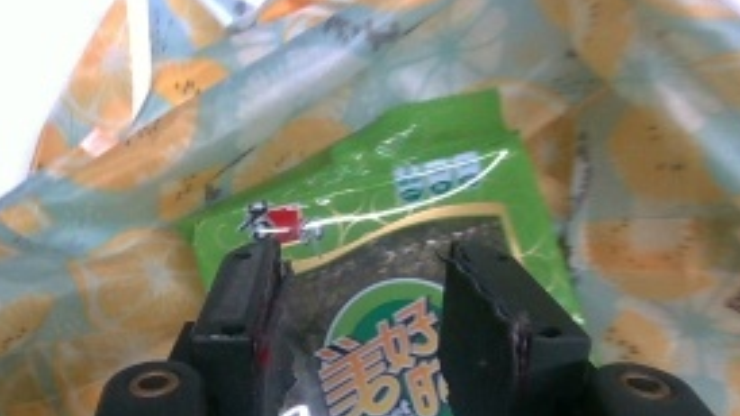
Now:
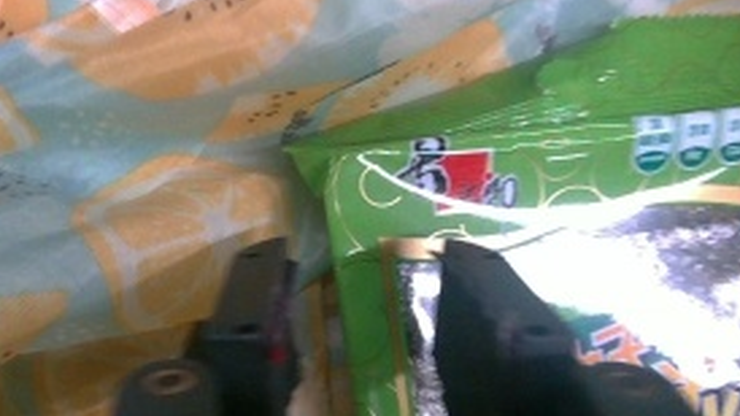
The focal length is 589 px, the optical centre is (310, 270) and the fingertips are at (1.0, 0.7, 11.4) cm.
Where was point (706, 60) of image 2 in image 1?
[451, 126]
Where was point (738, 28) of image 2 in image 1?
[471, 102]
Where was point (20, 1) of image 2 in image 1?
[50, 151]
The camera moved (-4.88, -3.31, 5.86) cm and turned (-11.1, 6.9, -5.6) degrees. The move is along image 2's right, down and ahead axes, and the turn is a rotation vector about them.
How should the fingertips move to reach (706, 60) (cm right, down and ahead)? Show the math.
In image 1: (451, 126)
Lens distortion: small
Corrected for the turn = (451, 126) rotated by (11.1, -6.9, 5.6) degrees = (404, 15)
Shift in x = 404 - 706 = -302 px
Pixels from centre = 404 - 310 = 94 px
Depth = (focal length * move right - pixels from centre * move ahead) / shift = (589 * (-4.88) - 94 * 5.86) / (-302) = (-2874.32 - 550.84) / (-302) = -3425.16 / (-302) = 11.3 cm
Right of the camera = (x - centre x) * depth / focal length = (706 - 310) * 11.3 / 589 = 7.6 cm
Down from the camera = (y - centre y) * depth / focal length = (60 - 270) * 11.3 / 589 = -4.0 cm
Offset = (right, down, depth) - fingertips = (7.6, -4.0, 11.3) - (1.0, 0.7, 11.4) = (6.6, -4.7, -0.1) cm
Would the fingertips close on that exact spot? no
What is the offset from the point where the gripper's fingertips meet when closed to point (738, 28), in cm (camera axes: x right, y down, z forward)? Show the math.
In image 1: (471, 102)
Lens distortion: small
Corrected for the turn = (471, 102) rotated by (11.1, -6.9, 5.6) degrees = (428, -9)
Shift in x = 428 - 738 = -310 px
Pixels from centre = 428 - 310 = 118 px
Depth = (focal length * move right - pixels from centre * move ahead) / shift = (589 * (-4.88) - 118 * 5.86) / (-310) = (-2874.32 - 691.48) / (-310) = -3565.8 / (-310) = 11.5 cm
Right of the camera ~ 8.5 cm
Down from the camera ~ -4.8 cm
Offset = (right, down, depth) - fingertips = (8.5, -4.8, 11.5) - (1.0, 0.7, 11.4) = (7.5, -5.5, 0.1) cm
Would the fingertips close on that exact spot? no
